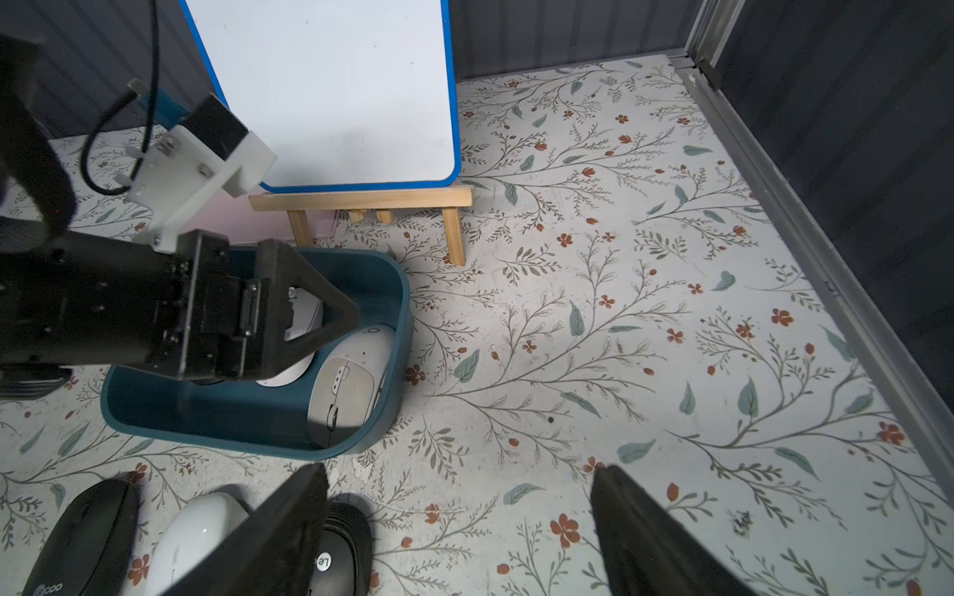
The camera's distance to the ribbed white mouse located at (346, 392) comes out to 26.9 cm.
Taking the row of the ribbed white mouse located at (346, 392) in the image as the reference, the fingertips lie below it.
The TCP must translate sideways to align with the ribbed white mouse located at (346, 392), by 9.6 cm to the left.
